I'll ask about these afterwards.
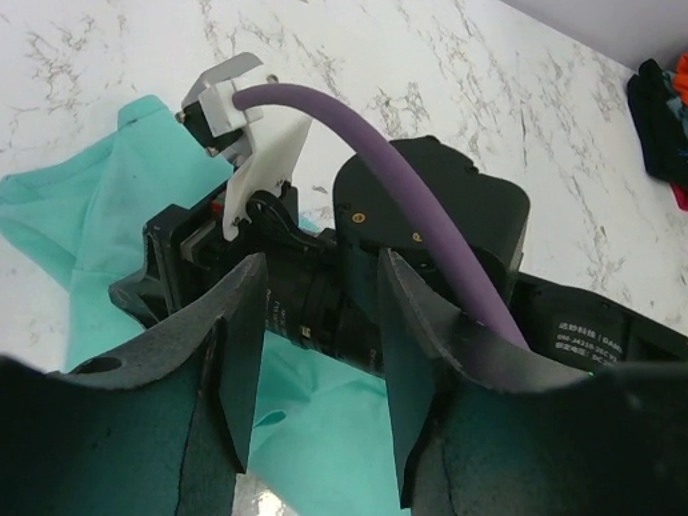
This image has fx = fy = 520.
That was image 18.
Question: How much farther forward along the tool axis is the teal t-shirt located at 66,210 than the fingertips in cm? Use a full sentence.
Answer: The forward distance from the fingertips along the approach axis to the teal t-shirt located at 66,210 is 15.0 centimetres.

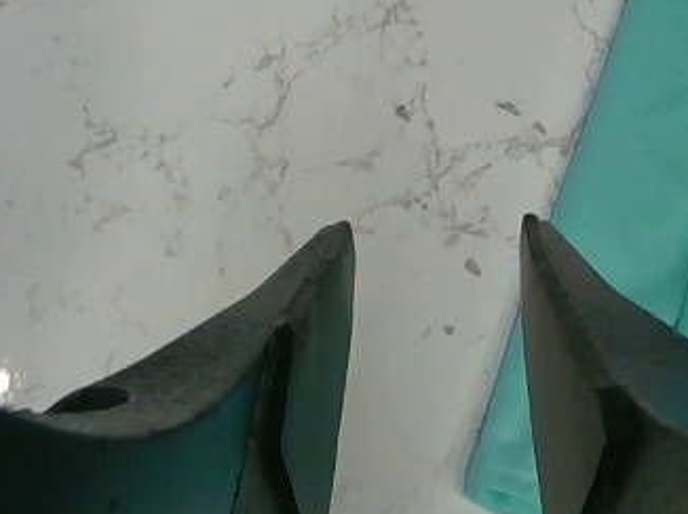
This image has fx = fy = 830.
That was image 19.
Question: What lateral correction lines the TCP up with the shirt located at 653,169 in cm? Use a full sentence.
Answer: The sideways correction needed to align the end effector with the shirt located at 653,169 is 12.2 centimetres to the right.

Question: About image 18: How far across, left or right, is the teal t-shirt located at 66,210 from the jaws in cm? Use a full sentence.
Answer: The arm's lateral step to align the jaws with the teal t-shirt located at 66,210 is 18.4 centimetres to the left.

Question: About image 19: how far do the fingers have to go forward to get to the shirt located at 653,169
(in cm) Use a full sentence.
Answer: The approach-axis offset between the TCP and the shirt located at 653,169 is 20.5 centimetres.

